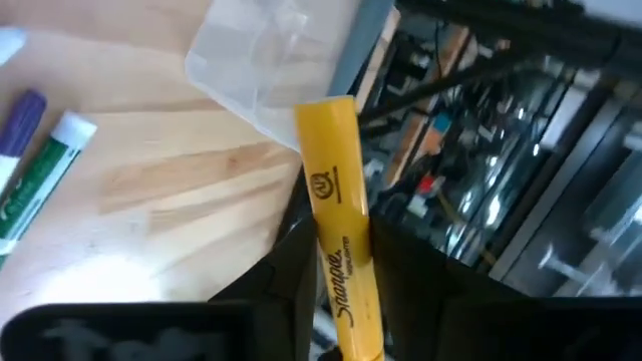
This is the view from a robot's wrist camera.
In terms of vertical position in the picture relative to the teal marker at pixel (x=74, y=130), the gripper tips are further down.
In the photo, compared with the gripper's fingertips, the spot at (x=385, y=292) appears lower.
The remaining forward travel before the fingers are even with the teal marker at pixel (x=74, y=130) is 9 centimetres.
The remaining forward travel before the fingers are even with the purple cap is 8 centimetres.
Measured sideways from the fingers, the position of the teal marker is 15 centimetres left.
